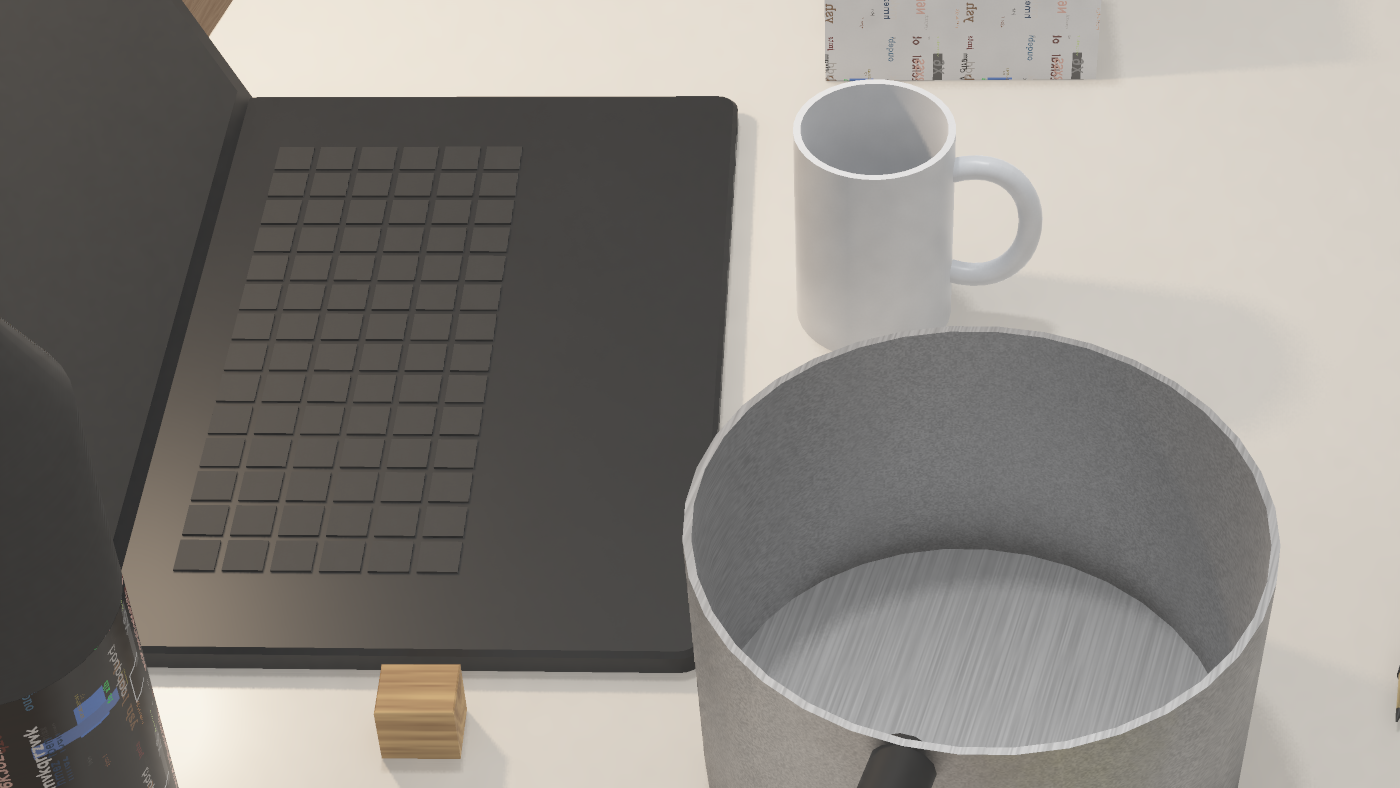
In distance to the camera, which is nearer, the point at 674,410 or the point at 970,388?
the point at 970,388

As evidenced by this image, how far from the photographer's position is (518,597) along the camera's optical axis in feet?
3.495

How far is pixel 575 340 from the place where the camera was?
3.840ft

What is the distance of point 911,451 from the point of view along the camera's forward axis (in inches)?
41.30

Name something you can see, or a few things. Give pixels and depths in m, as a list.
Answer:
- mug (888, 222): 1.121 m
- laptop (370, 348): 1.170 m

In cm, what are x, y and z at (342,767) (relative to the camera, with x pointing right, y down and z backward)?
(-13.1, 13.7, -102.3)

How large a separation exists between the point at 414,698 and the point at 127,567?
0.479 feet

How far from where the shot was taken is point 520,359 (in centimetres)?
116.3

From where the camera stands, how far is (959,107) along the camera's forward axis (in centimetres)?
129.5

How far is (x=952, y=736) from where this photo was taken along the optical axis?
1017 millimetres

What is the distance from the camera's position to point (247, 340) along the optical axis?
1178mm

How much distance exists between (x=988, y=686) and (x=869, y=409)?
112 mm

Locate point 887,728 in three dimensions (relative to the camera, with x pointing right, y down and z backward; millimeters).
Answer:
(69, 122, -1021)

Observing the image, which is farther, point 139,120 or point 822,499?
point 139,120

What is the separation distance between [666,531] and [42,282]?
0.262 metres

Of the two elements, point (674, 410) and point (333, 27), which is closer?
point (674, 410)

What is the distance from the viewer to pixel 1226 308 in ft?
3.893

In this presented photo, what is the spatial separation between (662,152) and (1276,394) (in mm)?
298
